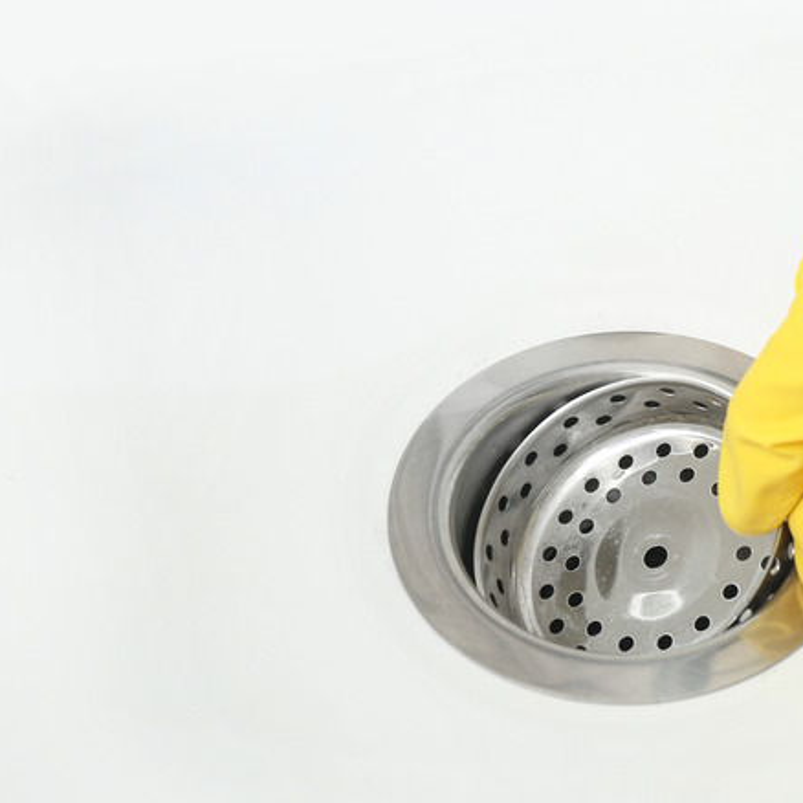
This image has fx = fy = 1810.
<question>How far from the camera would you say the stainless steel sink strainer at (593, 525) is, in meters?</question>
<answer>0.462</answer>
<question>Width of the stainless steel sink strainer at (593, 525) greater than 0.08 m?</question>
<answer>Yes.</answer>
